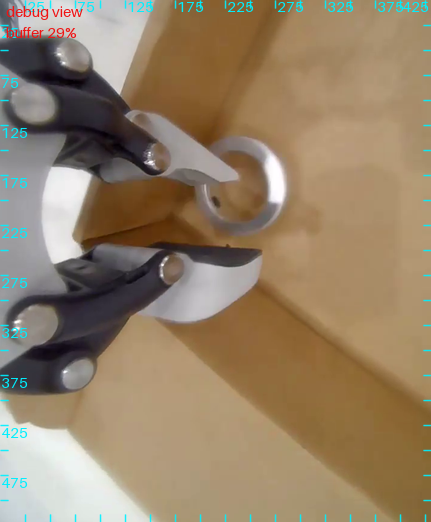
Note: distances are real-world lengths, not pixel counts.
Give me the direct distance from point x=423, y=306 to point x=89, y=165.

15 cm

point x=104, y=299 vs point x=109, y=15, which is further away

point x=109, y=15

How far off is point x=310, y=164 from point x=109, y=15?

16 cm

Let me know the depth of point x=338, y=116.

13 cm

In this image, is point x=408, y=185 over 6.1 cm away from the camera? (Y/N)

Y

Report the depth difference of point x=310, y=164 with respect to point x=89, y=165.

5 cm

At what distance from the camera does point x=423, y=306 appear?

13 cm

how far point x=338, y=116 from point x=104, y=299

13 cm

